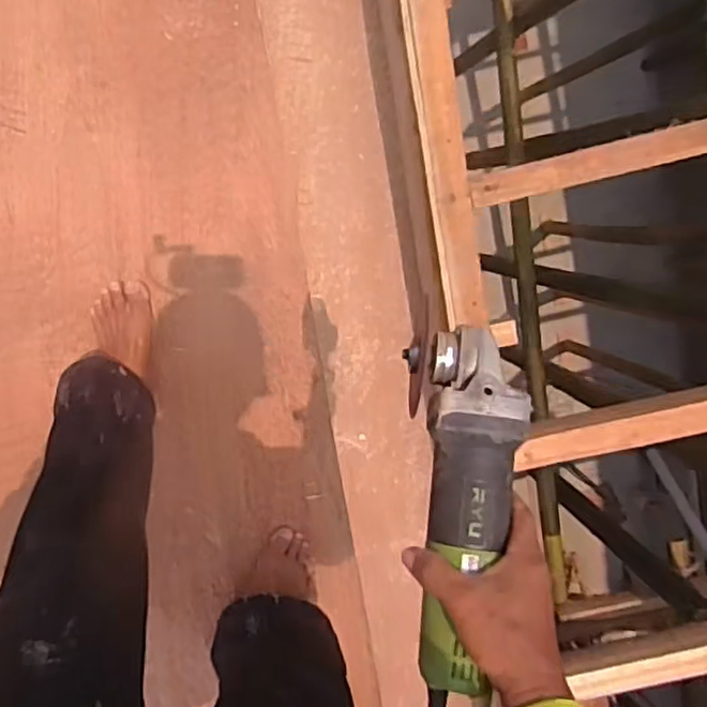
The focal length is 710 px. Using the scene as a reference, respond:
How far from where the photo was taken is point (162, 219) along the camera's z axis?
3.312 feet

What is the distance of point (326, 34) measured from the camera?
1176mm

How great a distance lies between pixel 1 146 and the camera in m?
0.96

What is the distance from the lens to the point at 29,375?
1.02 meters

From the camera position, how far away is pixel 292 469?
1.10 metres

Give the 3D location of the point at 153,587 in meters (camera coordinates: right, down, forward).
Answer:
(-0.315, 0.360, 1.098)

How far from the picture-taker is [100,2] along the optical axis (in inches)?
37.13

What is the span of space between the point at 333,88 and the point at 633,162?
1.592ft

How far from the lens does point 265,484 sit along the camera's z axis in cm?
109.6

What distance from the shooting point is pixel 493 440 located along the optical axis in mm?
530

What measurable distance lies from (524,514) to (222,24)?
771 mm

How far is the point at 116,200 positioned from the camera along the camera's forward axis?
1.00 m

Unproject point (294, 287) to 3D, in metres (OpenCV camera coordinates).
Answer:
(-0.092, -0.099, 1.037)

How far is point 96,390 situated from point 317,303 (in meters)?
0.51

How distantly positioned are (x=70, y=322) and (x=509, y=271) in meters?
1.93

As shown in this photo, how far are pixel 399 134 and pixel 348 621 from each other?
0.81 meters

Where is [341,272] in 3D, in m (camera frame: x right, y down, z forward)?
(-0.028, -0.145, 1.243)

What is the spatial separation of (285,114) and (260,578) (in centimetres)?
75.7
